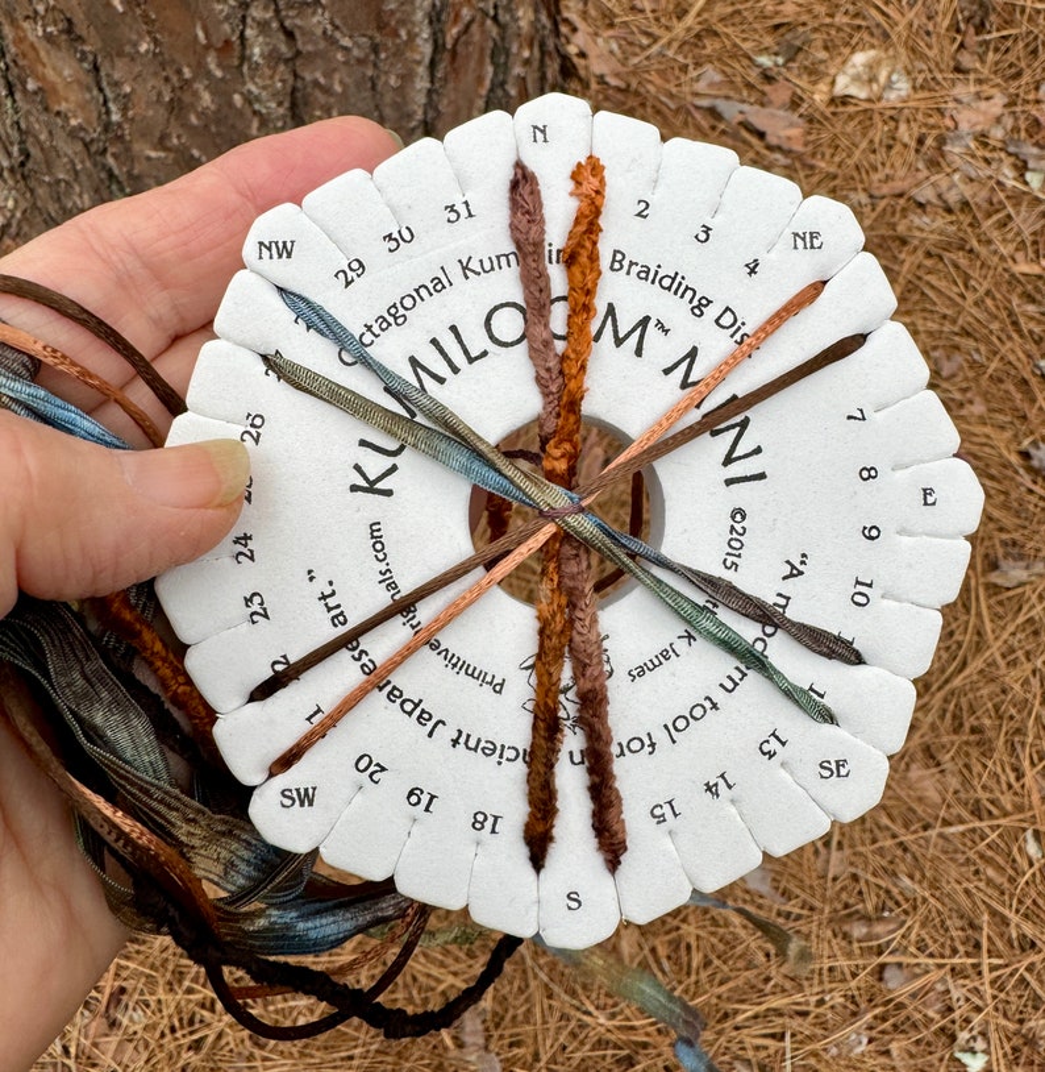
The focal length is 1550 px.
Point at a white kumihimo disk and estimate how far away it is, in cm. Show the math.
Position in the image: (716, 510)
Endpoints: (473, 911), (670, 141)
Size in pixels = √((670 - 473)² + (911 - 141)²) = 795 px
True size ≈ 10.2 cm
Distance from the camera = focal length × true size / size in pixels = 1550 × 10.2 / 795 = 19.9 cm
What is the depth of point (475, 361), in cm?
19.8
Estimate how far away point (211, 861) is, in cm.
21.0
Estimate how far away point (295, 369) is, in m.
0.196
